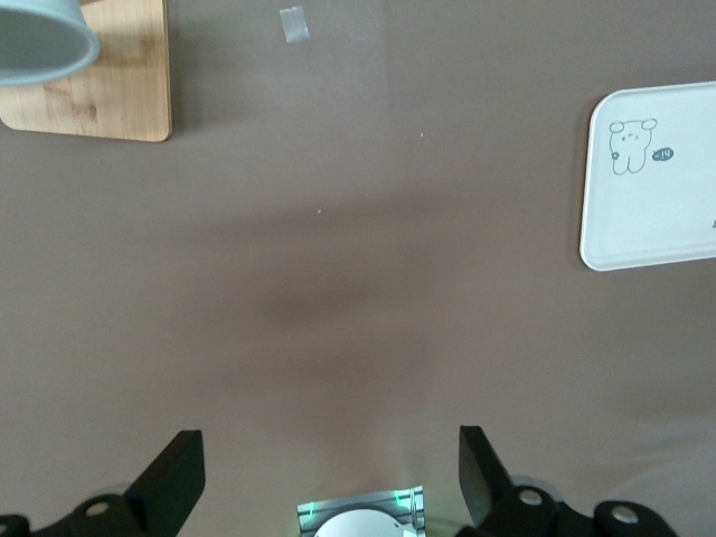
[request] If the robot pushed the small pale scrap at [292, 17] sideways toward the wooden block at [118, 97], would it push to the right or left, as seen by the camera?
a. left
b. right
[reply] a
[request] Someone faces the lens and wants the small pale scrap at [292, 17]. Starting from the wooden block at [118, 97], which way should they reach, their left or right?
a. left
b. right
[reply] a
